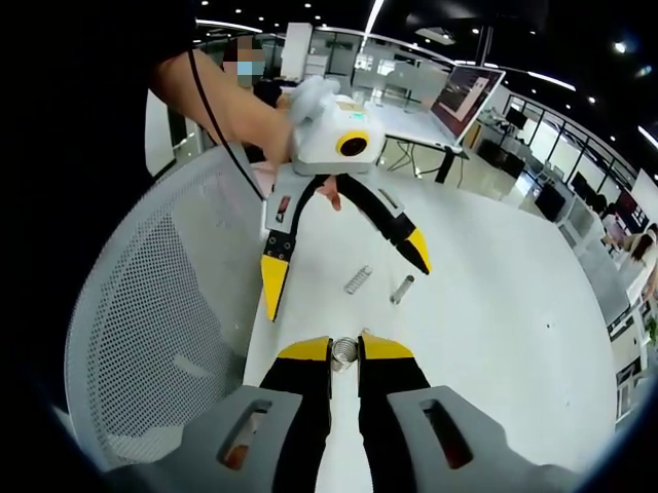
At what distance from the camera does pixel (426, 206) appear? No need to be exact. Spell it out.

fifty centimetres

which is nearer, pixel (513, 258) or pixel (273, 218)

pixel (273, 218)

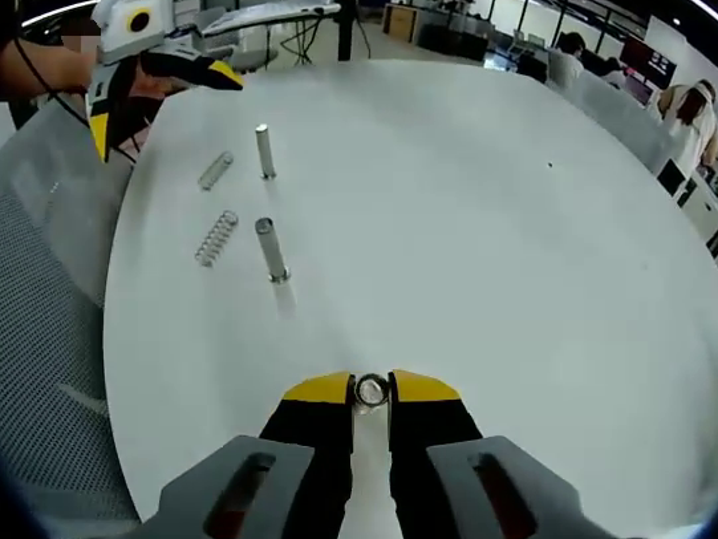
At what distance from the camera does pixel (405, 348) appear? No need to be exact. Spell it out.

eighteen centimetres

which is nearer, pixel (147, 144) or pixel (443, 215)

pixel (443, 215)

